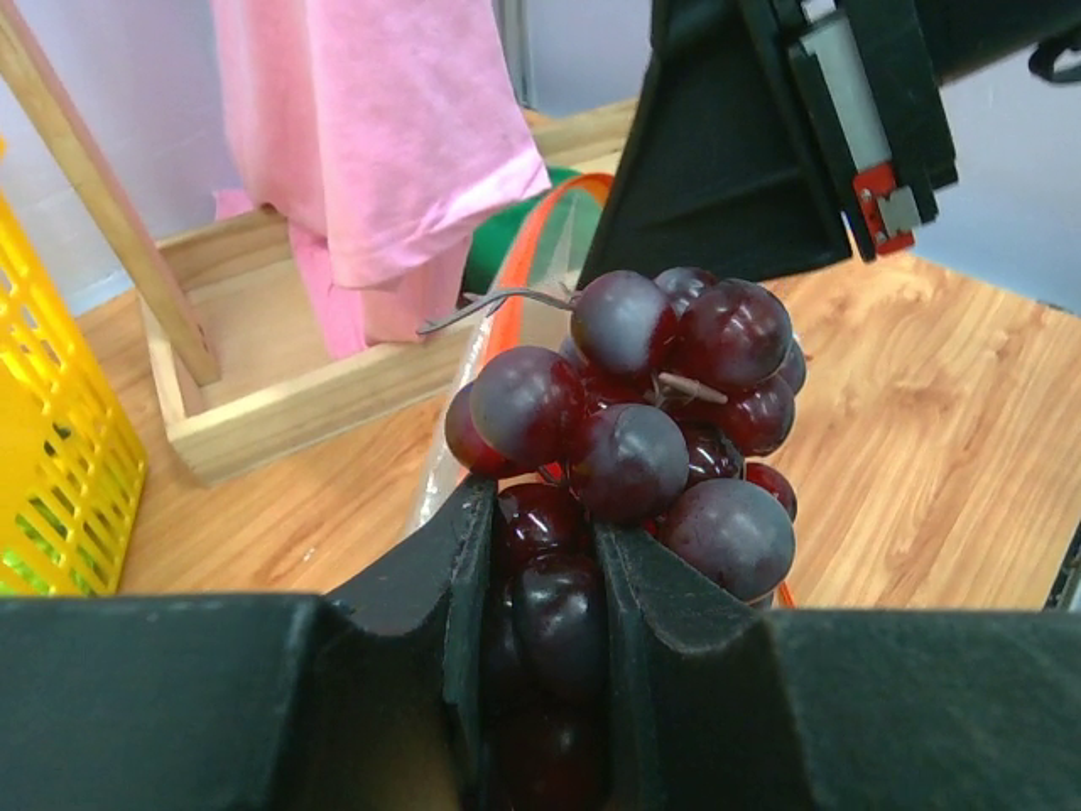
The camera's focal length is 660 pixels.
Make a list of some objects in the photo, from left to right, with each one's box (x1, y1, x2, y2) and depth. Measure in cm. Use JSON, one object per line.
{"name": "yellow plastic basket", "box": [0, 194, 147, 596], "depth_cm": 35.5}
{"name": "wooden rack", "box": [0, 0, 633, 483], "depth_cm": 50.6}
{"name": "pink cloth", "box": [211, 0, 549, 357], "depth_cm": 26.3}
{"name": "green object", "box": [463, 166, 581, 294], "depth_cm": 51.1}

